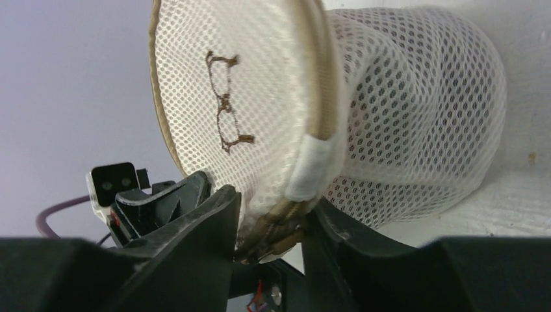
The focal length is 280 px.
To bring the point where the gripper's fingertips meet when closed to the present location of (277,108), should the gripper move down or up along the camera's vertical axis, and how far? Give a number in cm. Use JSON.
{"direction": "up", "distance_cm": 3.6}

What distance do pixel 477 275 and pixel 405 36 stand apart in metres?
0.122

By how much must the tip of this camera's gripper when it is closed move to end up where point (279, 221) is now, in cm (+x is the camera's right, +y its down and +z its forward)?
(0.5, 0.7, -4.0)

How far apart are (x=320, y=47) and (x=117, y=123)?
0.685m

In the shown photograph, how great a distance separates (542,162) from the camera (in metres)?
0.145

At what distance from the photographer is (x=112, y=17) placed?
649 mm

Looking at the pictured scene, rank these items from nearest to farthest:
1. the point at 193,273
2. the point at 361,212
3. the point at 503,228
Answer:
the point at 193,273, the point at 361,212, the point at 503,228

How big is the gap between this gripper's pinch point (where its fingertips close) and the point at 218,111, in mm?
51

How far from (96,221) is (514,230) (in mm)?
730

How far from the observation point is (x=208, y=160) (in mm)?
180

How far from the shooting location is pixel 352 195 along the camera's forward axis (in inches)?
5.14

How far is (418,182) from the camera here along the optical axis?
0.140 metres

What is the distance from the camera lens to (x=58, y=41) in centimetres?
60.5

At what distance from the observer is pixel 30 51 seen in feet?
1.917

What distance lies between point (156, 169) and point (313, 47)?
0.680 meters

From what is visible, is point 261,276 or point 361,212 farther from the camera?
point 261,276

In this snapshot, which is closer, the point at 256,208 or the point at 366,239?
the point at 366,239

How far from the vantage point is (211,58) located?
14.6 cm

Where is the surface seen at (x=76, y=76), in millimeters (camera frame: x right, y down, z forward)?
(-438, -176, 620)

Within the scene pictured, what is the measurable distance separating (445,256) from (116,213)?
26.9 cm

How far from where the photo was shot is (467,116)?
0.460 feet

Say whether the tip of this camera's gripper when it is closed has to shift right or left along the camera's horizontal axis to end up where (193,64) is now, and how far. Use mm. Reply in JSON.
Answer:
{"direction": "left", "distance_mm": 43}

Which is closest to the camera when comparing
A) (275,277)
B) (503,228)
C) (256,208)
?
(256,208)

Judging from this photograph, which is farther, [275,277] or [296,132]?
[275,277]

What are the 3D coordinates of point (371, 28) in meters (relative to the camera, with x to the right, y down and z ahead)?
(0.041, -0.053, 0.117)

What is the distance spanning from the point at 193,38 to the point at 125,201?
0.522 ft

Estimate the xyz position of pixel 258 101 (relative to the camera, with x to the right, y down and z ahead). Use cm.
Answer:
(-0.7, -2.3, 12.1)
